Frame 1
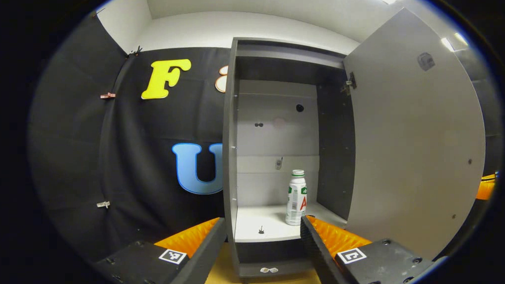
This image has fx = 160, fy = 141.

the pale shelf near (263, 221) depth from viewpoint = 19.7 inches
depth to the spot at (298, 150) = 27.2 inches
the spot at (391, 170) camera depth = 10.0 inches
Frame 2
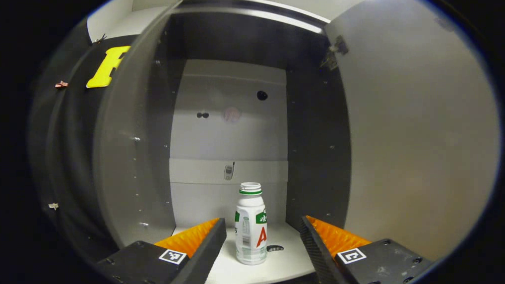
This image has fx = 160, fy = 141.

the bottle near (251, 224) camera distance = 10.1 inches
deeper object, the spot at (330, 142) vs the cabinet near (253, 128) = The cabinet near (253, 128)
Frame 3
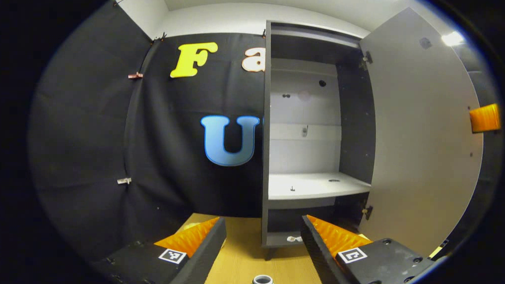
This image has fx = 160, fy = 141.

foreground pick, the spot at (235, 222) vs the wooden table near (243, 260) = The wooden table near (243, 260)
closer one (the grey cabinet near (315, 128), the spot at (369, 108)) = The spot at (369, 108)
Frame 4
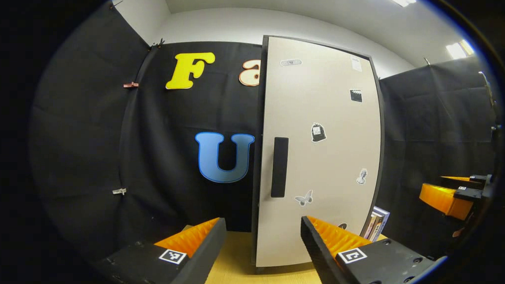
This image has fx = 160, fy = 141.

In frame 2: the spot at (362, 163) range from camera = 8.5 inches
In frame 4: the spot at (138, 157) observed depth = 27.5 inches
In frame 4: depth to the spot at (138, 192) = 27.0 inches
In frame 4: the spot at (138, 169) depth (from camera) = 27.4 inches
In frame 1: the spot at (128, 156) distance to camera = 26.6 inches
